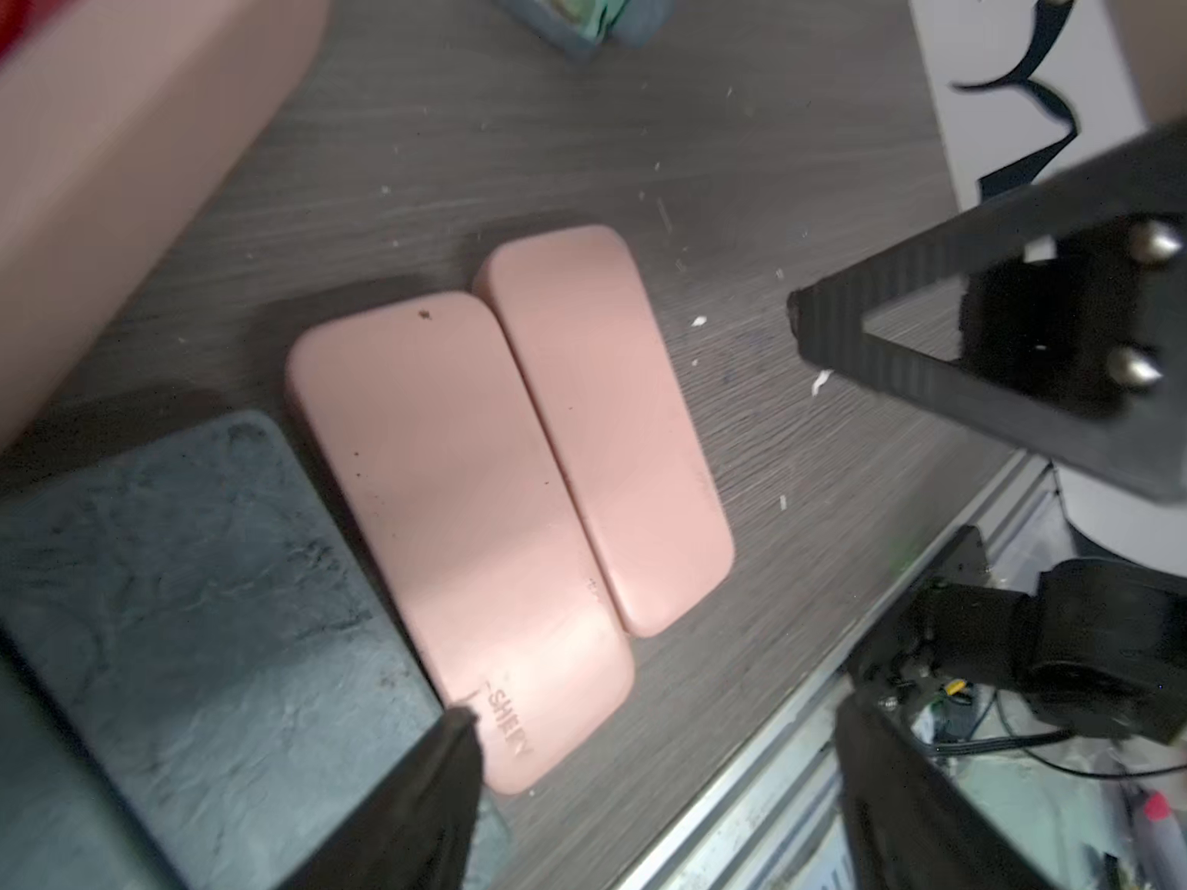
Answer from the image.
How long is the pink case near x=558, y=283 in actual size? 6.2 in
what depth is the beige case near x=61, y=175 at 3.6 in
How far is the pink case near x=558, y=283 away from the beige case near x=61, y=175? 5.2 in
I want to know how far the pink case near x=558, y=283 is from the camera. 8.0 in
